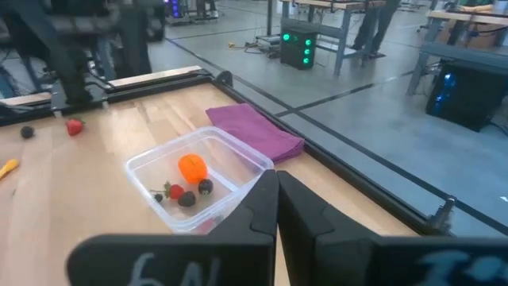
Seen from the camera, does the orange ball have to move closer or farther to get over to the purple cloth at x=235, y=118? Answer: Farther
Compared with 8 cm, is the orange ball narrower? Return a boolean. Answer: True
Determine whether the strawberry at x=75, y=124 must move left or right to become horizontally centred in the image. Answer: Right
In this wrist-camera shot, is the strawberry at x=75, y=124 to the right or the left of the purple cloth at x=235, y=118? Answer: Left
